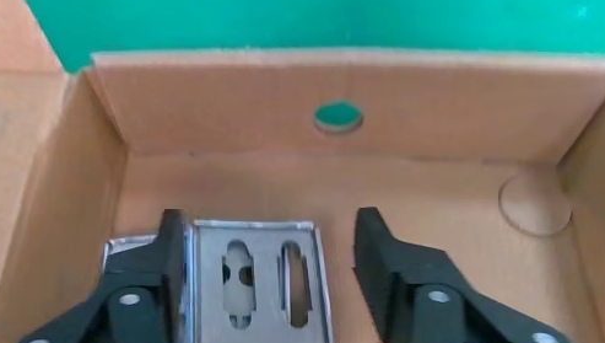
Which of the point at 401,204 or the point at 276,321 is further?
the point at 401,204

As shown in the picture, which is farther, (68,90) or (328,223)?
(328,223)

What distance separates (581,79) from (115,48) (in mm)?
188

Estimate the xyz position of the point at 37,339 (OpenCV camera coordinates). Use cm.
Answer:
(-5.2, 3.3, 9.8)

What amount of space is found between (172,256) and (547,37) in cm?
20.4

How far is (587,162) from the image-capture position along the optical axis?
196mm

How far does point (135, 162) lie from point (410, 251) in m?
0.120

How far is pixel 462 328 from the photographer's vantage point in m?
0.107

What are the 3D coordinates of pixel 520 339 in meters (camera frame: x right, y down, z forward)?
(0.042, 0.033, 0.108)

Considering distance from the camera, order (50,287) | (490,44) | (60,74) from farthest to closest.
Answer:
1. (490,44)
2. (60,74)
3. (50,287)

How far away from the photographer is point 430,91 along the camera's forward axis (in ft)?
0.615

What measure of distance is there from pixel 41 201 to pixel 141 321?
66 mm

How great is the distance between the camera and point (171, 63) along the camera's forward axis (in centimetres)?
17.7

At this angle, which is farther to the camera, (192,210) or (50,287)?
(192,210)

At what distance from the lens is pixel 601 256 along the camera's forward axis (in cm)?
18.5

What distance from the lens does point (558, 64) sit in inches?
7.08

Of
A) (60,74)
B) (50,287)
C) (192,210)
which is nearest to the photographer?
(50,287)

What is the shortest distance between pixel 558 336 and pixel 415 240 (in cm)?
8.9

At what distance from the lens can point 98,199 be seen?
0.601ft

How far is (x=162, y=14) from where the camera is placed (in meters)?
0.257

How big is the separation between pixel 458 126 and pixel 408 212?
0.035 metres

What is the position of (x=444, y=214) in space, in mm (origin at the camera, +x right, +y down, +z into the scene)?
(51, 16, 203)

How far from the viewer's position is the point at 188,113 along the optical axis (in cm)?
19.4
